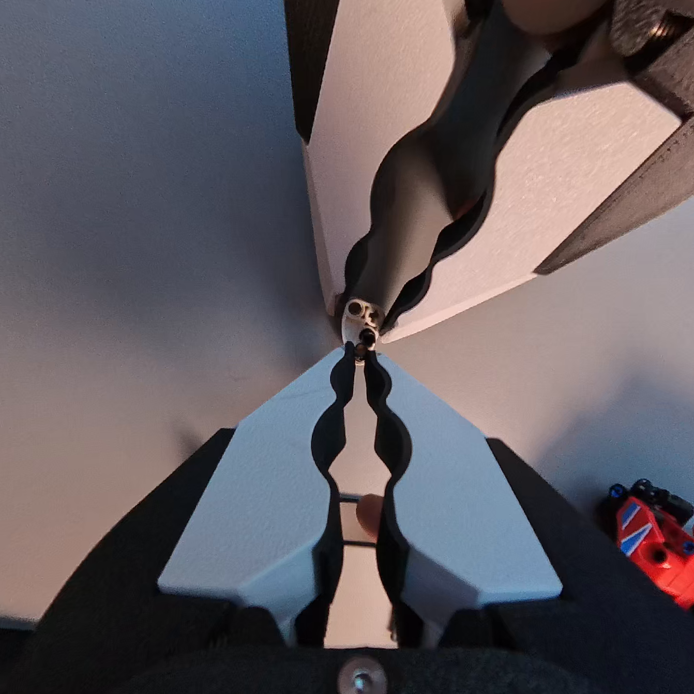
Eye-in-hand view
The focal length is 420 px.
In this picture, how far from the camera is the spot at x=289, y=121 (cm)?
The estimated depth of the spot at x=289, y=121 from the camera is 15.1 cm.

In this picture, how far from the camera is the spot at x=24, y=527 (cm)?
The estimated depth of the spot at x=24, y=527 from the camera is 17.8 cm.

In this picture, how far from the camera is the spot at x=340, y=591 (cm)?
The estimated depth of the spot at x=340, y=591 from the camera is 19.2 cm.

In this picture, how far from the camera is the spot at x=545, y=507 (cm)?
The estimated depth of the spot at x=545, y=507 from the camera is 7.3 cm.

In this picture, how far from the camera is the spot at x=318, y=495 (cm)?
The estimated depth of the spot at x=318, y=495 from the camera is 7.7 cm.

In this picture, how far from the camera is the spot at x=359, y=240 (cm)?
The estimated depth of the spot at x=359, y=240 from the camera is 12.1 cm.

